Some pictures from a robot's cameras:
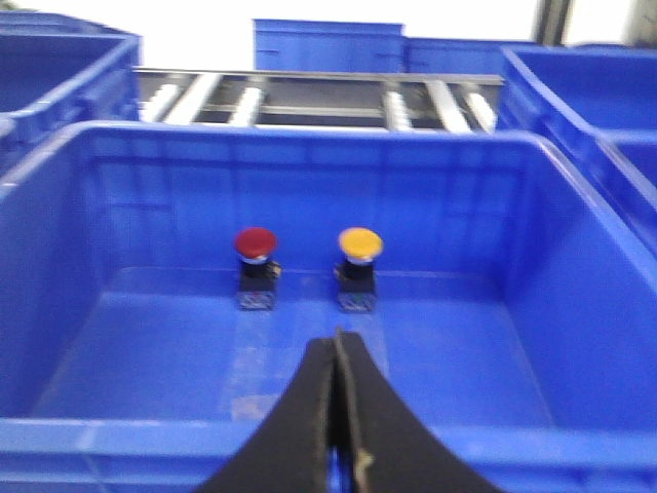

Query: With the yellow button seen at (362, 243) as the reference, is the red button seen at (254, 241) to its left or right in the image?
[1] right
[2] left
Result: 2
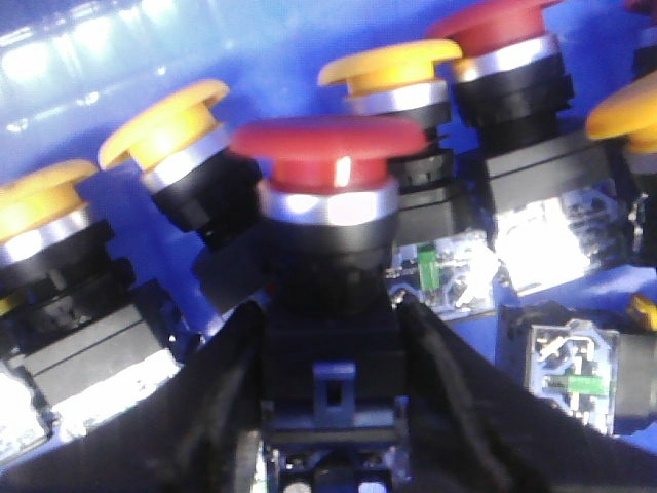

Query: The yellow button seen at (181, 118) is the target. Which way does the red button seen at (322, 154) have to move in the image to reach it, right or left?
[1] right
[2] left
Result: 2
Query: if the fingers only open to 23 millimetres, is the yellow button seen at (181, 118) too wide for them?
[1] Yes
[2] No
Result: 2
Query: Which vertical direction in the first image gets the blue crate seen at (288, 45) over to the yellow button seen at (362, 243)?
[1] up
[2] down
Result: 2
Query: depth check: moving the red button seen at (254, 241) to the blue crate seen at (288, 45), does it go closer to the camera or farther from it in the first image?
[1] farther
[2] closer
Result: 1
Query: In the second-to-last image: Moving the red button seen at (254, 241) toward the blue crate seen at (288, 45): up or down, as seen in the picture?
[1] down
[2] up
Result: 2
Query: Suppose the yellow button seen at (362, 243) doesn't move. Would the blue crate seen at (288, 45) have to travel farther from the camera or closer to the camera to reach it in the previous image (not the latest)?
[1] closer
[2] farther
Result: 1
